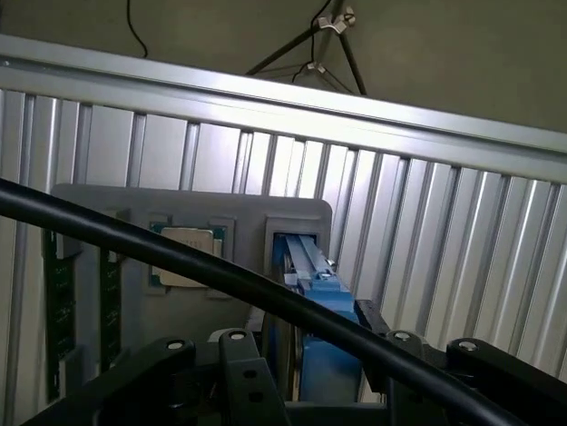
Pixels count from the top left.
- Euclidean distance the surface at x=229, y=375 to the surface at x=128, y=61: 25 centimetres
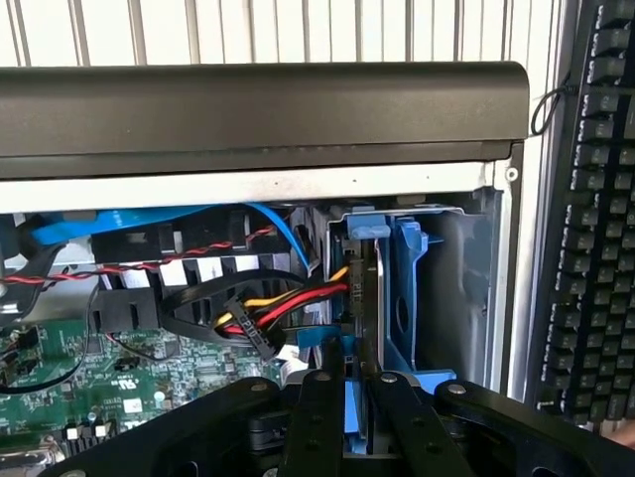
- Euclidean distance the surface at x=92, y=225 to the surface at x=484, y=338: 17 centimetres
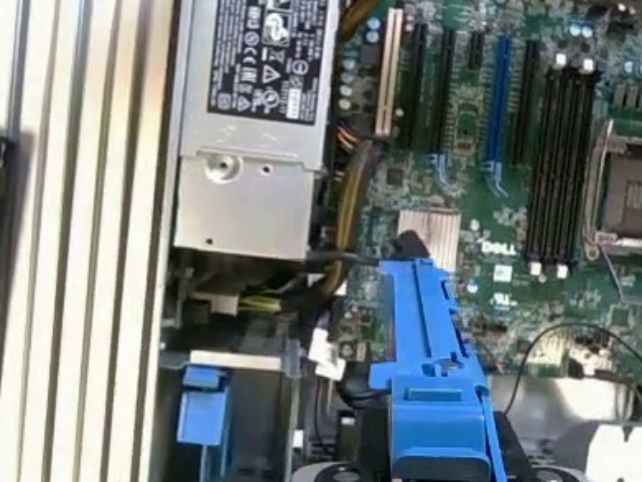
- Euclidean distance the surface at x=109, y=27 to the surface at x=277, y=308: 24 centimetres
